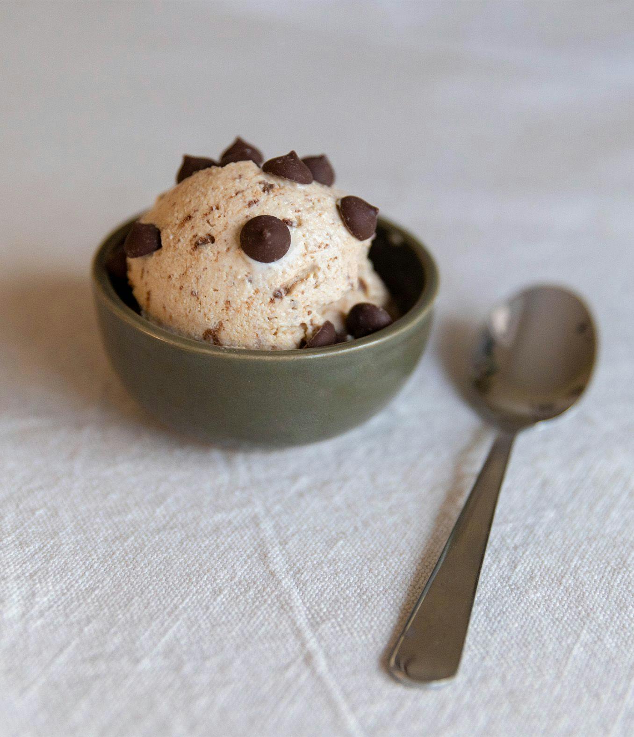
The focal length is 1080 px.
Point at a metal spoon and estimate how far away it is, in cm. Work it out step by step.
Pixel: (513, 401)
Endpoints: (413, 684), (560, 289)
Size in pixels = sqrt((560 - 413)**2 + (684 - 289)**2) = 421 px
True size ~ 11.8 cm
Distance = focal length * true size / size in pixels = 1080 * 11.8 / 421 = 30.3 cm
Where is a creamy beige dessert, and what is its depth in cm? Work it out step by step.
Pixel: (257, 254)
Endpoints: (126, 243), (370, 263)
Size in pixels = sqrt((370 - 126)**2 + (263 - 243)**2) = 245 px
True size ~ 5.8 cm
Distance = focal length * true size / size in pixels = 1080 * 5.8 / 245 = 25.6 cm
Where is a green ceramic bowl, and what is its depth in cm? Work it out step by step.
Pixel: (269, 376)
Endpoints: (118, 376), (425, 343)
Size in pixels = sqrt((425 - 118)**2 + (376 - 343)**2) = 309 px
True size ~ 7.3 cm
Distance = focal length * true size / size in pixels = 1080 * 7.3 / 309 = 25.5 cm
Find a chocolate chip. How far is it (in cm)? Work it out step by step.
Pixel: (366, 319)
Endpoints: (346, 324), (388, 314)
Size in pixels = sqrt((388 - 346)**2 + (324 - 314)**2) = 43 px
True size ~ 1.1 cm
Distance = focal length * true size / size in pixels = 1080 * 1.1 / 43 = 27.6 cm
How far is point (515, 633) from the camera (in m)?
0.233
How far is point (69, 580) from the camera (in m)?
0.238
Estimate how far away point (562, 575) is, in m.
0.248
